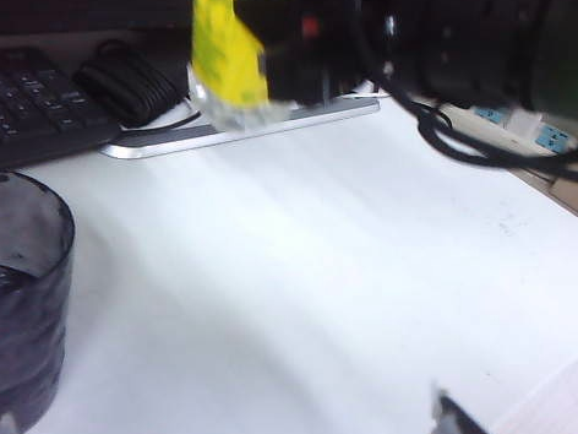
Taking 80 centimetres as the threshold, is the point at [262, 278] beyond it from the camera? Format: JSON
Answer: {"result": false}
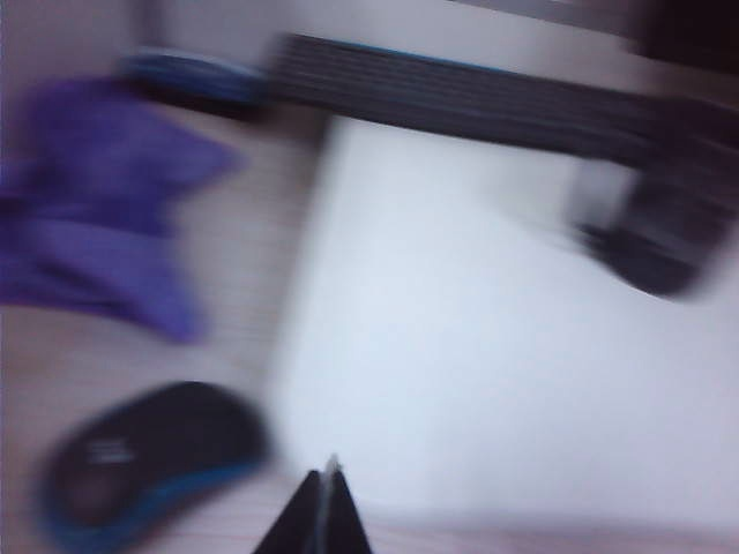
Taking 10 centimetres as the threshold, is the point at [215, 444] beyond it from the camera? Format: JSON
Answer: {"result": true}
